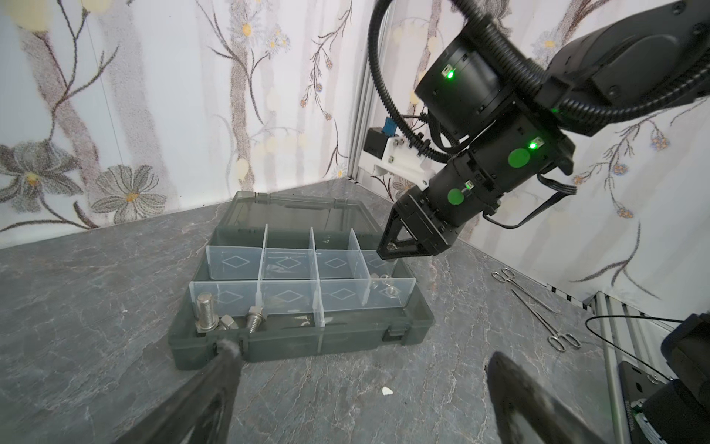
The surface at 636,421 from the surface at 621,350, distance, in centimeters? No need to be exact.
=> ~14 cm
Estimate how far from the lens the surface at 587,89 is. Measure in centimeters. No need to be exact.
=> ~16 cm
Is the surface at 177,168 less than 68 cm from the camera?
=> yep
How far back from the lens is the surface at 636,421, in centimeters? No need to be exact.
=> ~30 cm
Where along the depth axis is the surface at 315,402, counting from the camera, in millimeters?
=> ~255 mm
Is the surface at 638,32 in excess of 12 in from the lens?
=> nope
